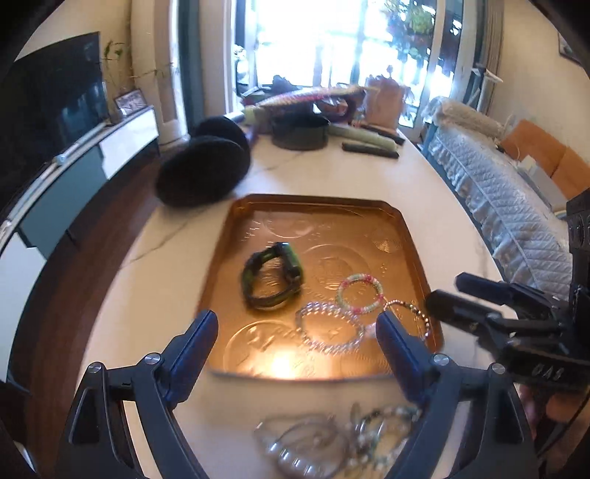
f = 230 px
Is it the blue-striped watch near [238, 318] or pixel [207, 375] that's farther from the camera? No blue-striped watch in this image
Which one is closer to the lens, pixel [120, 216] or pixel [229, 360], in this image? Pixel [229, 360]
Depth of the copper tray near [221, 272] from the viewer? About 25.2 cm
